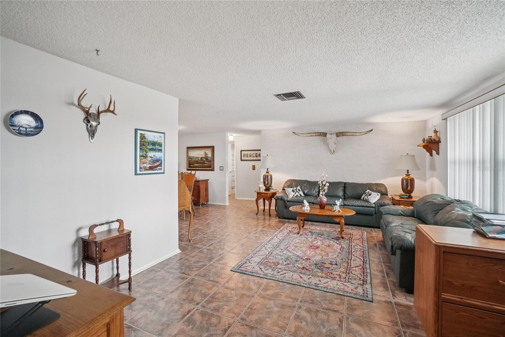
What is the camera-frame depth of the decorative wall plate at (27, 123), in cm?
170.4
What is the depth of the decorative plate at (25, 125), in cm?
170.4
